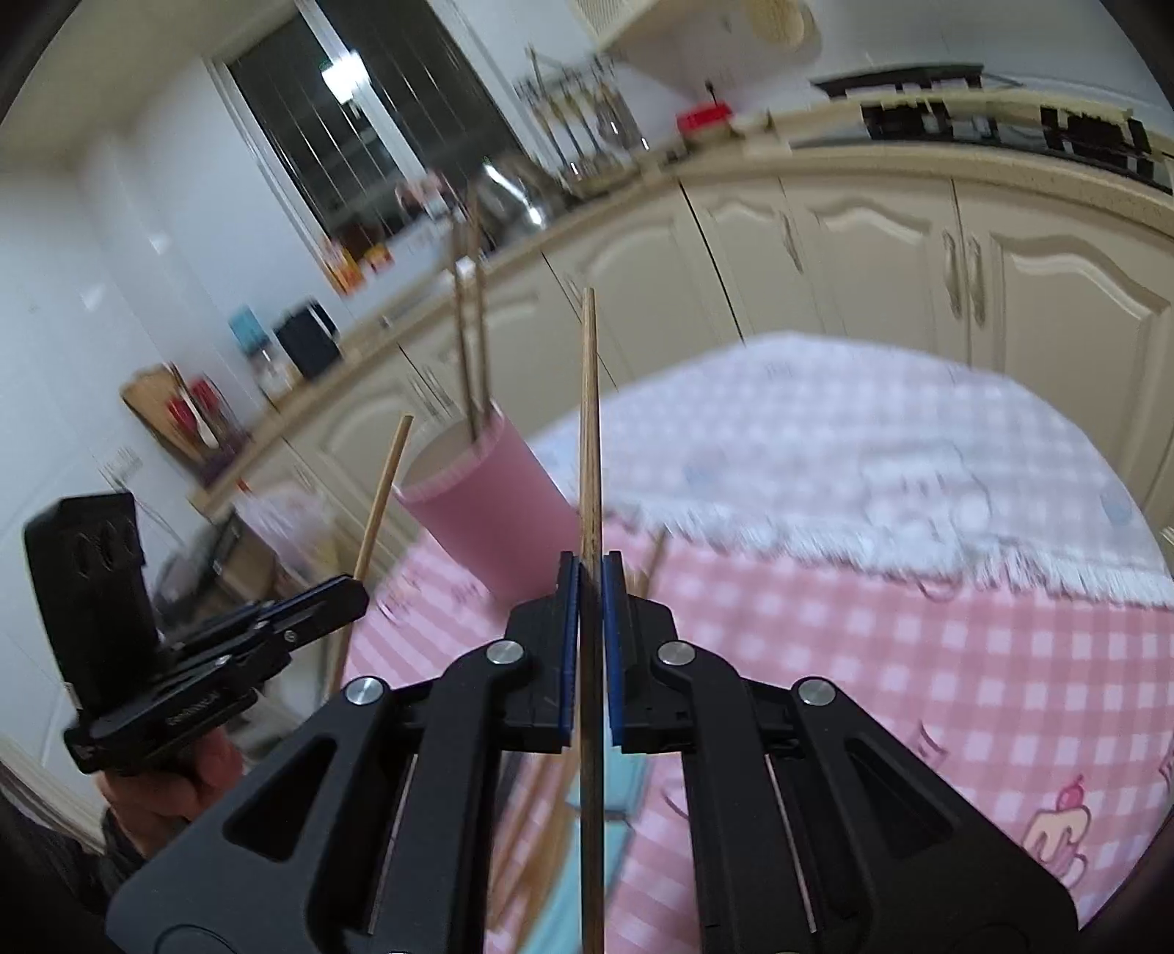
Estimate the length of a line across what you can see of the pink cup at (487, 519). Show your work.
Actual span ≈ 7.5 cm
Edge pixels: (447, 552), (545, 472)
Span in the image = √((545 - 447)² + (552 - 472)²) = 127 px
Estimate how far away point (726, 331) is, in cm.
130.4
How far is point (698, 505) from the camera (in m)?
0.270
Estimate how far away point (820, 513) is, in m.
0.221
